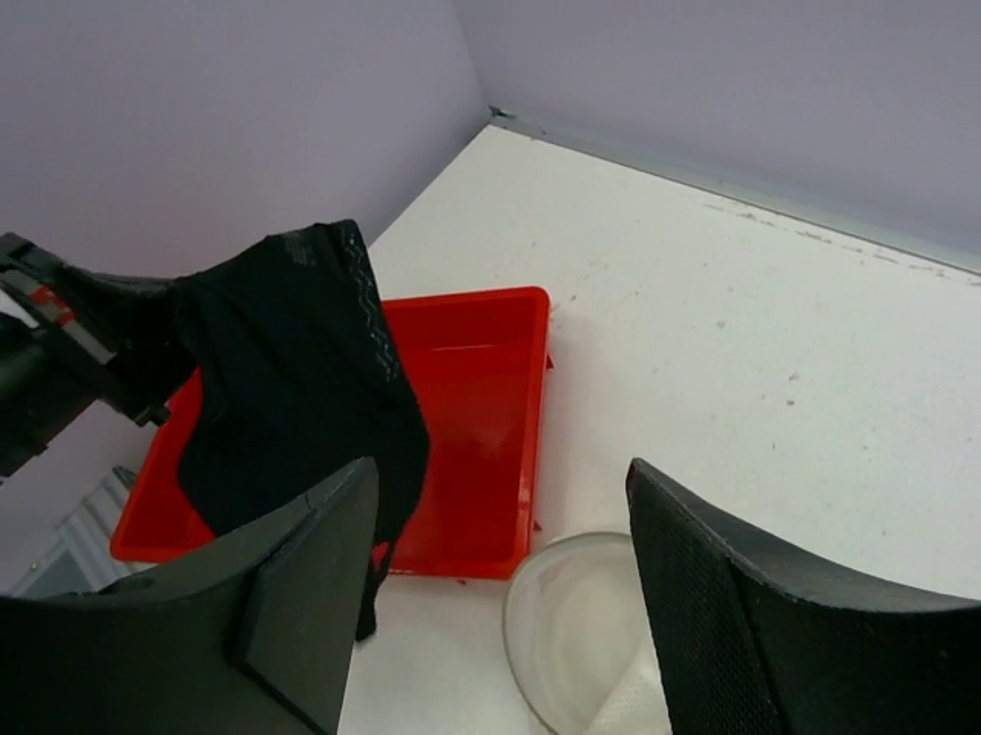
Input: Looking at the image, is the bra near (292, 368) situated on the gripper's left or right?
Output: left
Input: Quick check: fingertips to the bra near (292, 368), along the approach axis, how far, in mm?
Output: 152 mm
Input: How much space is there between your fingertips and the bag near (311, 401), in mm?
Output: 242 mm
